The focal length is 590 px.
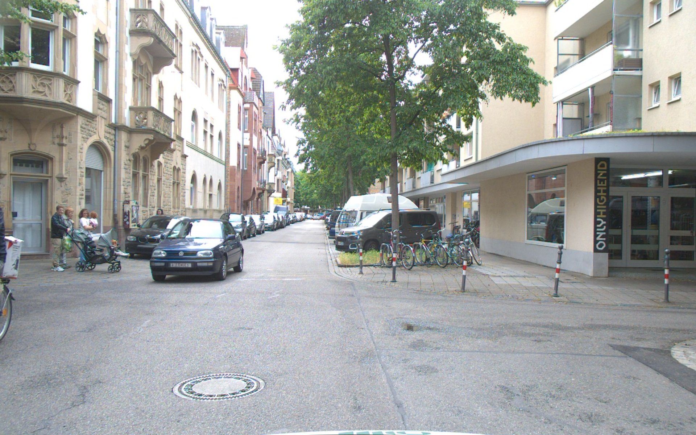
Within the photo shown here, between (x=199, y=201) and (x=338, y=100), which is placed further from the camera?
(x=199, y=201)

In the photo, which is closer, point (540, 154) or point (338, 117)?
point (540, 154)

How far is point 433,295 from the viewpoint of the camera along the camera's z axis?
442 inches

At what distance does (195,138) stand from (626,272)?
92.4 feet

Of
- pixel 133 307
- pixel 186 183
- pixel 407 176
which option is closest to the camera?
pixel 133 307

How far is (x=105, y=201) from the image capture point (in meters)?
21.8

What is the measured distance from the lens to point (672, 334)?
25.5 feet

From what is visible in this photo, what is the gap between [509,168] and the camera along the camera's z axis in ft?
65.4

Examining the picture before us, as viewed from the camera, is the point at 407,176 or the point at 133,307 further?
the point at 407,176

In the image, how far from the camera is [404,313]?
8963 mm

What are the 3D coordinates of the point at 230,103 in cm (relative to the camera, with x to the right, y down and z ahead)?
(-1119, -958, 5303)

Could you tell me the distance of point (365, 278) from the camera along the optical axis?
46.3ft

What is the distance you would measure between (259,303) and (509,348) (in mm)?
4473

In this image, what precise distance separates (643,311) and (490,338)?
445cm

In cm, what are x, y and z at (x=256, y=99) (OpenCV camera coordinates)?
(-991, -1101, 5932)

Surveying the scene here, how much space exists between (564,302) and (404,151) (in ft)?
39.0

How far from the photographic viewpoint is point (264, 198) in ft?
262

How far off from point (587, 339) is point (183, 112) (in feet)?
96.5

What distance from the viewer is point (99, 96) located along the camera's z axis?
2048 cm

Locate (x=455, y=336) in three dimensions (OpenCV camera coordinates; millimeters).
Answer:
(1237, 1429, 7146)

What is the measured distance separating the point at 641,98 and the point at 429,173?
23.3 m

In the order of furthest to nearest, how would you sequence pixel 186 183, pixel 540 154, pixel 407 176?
pixel 407 176 > pixel 186 183 > pixel 540 154

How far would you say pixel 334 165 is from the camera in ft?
166
